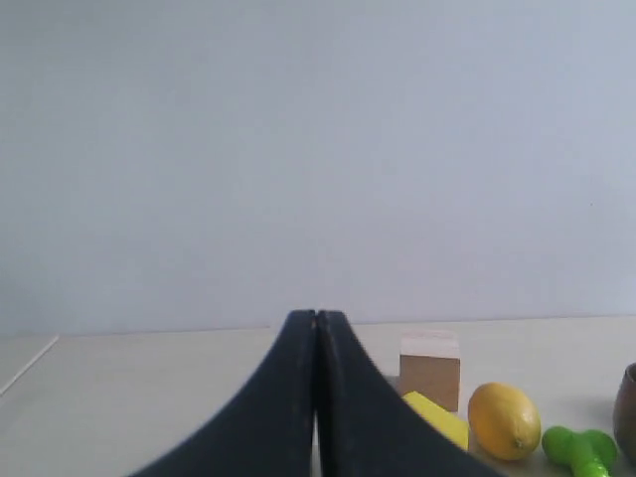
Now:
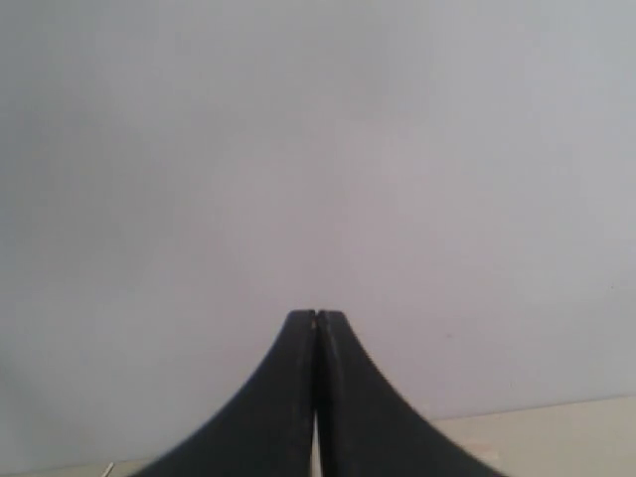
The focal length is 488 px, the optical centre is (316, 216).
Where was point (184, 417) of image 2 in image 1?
[139, 298]
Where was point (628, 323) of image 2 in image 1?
[603, 244]
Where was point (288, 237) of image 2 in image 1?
[266, 114]
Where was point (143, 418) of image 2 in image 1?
[95, 295]
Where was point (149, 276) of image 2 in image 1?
[111, 141]
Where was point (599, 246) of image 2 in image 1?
[588, 160]
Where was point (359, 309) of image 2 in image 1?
[333, 203]
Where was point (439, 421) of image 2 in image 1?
[400, 326]
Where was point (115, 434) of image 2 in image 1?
[64, 309]
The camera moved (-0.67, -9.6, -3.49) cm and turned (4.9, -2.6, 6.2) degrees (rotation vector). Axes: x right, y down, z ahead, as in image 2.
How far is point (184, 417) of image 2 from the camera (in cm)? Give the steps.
Match in image 1: (139, 298)
Lens distortion: small
Corrected for the turn = (139, 298) rotated by (-4.9, 2.6, -6.2) degrees = (173, 358)
Parallax in y = 358 - 417 = -59 px
Pixels from centre = 358 - 216 = 142 px
Depth = (focal length * move down - pixels from centre * move ahead) / parallax = (488 * (-9.6) - 142 * (-3.49)) / (-59) = (-4684.8 - (-495.58)) / (-59) = -4189.22 / (-59) = 71.0 cm
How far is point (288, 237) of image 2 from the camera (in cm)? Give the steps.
Match in image 1: (266, 114)
Lens distortion: small
Corrected for the turn = (266, 114) rotated by (-4.9, 2.6, -6.2) degrees = (280, 162)
Parallax in y = 162 - 237 = -75 px
Pixels from centre = 162 - 216 = -54 px
Depth = (focal length * move down - pixels from centre * move ahead) / parallax = (488 * (-9.6) - (-54) * (-3.49)) / (-75) = (-4684.8 - 188.46) / (-75) = -4873.26 / (-75) = 65.0 cm
